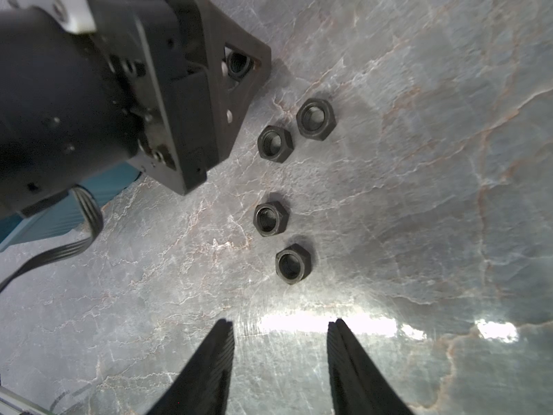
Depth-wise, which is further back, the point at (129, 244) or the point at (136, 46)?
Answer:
The point at (129, 244)
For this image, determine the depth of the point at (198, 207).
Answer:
19.3 cm
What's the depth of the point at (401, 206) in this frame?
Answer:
12.4 cm
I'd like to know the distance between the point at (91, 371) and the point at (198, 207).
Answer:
27.2 cm
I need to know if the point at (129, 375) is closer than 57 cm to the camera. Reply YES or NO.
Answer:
YES
